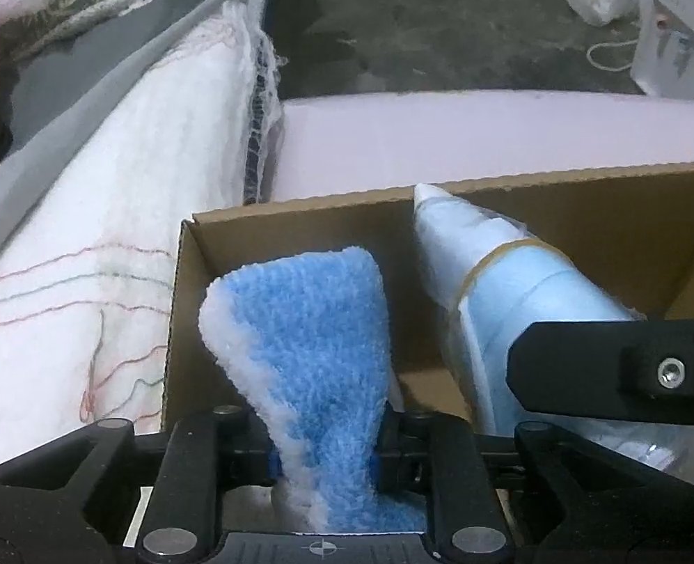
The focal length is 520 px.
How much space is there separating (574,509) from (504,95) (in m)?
0.36

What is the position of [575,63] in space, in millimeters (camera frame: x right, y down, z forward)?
(607, -570, 1195)

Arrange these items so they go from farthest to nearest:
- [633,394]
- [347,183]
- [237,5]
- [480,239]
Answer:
[237,5]
[347,183]
[480,239]
[633,394]

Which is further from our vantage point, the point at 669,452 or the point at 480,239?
the point at 480,239

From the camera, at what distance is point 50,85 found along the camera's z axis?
373 mm

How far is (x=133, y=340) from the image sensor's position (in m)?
0.20

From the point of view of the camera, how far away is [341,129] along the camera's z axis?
0.37 m

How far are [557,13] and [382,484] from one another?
5.458ft

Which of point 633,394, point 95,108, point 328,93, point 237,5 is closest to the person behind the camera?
point 633,394

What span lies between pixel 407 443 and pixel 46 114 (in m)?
0.39

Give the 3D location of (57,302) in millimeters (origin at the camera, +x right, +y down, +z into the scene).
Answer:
(-129, 10, 208)

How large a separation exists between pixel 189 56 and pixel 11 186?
6.31 inches

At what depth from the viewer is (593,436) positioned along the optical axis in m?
0.10

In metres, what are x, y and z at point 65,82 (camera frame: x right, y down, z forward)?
(-0.235, -0.166, 0.368)

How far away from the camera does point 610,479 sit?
0.246 ft

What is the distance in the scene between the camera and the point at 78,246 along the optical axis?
226mm

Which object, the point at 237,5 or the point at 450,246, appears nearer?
the point at 450,246

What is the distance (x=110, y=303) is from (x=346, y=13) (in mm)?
1475

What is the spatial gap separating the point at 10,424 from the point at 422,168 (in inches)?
10.93

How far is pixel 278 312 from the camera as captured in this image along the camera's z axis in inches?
4.03

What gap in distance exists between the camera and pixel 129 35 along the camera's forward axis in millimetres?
362

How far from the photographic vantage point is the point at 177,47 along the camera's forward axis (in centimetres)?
34.0

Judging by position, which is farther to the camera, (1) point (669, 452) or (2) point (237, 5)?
(2) point (237, 5)
